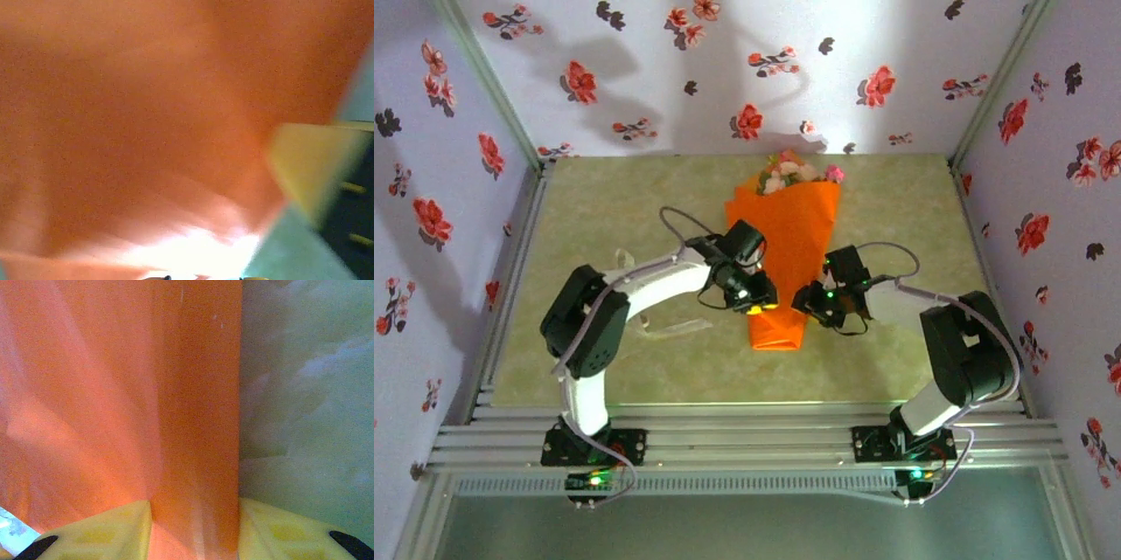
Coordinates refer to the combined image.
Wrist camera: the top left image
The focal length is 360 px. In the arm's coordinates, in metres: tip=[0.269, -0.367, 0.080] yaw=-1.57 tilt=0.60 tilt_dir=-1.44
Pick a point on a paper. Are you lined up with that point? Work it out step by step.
Paper: at (118, 97)
Where the gripper would land if lowered vertically: (119, 181)
Error right in the picture ≈ 0.003 m
Error up in the picture ≈ 0.033 m
Picture right, in the arm's axes = (cos(yaw), sin(yaw)) = (cos(-1.57), sin(-1.57)) = (0.001, -1.000)
Picture up, in the arm's axes = (-sin(yaw), cos(yaw)) = (1.000, 0.001)
Move = error right * picture right + error up * picture up = 0.003 * (0.001, -1.000) + 0.033 * (1.000, 0.001) = (0.033, -0.003) m
Goal = tip + move = (0.269, -0.367) + (0.033, -0.003) = (0.302, -0.370) m
Distance to move = sqrt(0.033^2 + (-0.003)^2) = 0.033 m
Lined up (within 0.02 m)? 0.033 >= 0.02, so no
